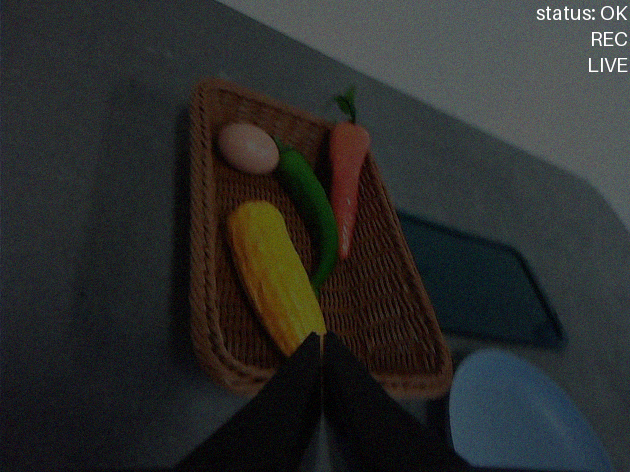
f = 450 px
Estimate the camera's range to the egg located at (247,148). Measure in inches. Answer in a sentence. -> Along the camera's viewing axis, the egg located at (247,148) is 15.8 inches out.
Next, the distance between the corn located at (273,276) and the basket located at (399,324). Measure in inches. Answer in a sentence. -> The straight-line distance between the corn located at (273,276) and the basket located at (399,324) is 4.8 inches.
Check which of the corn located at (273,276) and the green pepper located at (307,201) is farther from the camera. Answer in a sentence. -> Between the green pepper located at (307,201) and the corn located at (273,276), the one that lies farther from the camera is the green pepper.
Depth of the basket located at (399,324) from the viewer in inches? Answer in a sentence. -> The distance between the lens and the basket located at (399,324) is 14.5 inches.
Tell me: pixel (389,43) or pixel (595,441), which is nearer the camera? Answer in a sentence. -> Of pixel (595,441) and pixel (389,43), the one nearer the lens is pixel (595,441).
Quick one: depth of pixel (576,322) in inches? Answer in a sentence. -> From the look of it, pixel (576,322) is 24.6 inches from the camera.
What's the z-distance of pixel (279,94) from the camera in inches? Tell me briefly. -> The depth of pixel (279,94) is 22.9 inches.
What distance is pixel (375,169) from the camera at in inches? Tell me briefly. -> The depth of pixel (375,169) is 18.2 inches.
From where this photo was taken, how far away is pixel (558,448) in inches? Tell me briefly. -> Pixel (558,448) lies at roughly 17.4 inches from the camera.
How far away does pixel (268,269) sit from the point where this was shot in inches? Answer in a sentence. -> From the look of it, pixel (268,269) is 12.3 inches from the camera.
